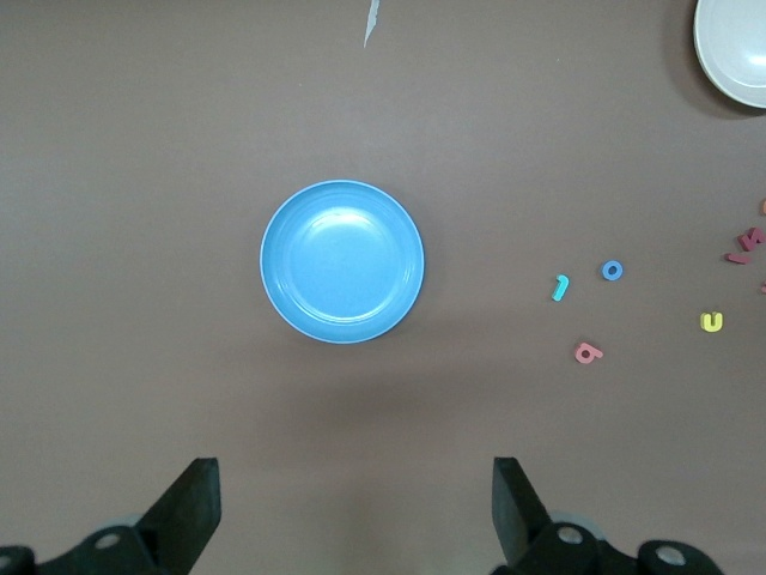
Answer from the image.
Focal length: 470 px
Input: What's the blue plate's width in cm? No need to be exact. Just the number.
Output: 20
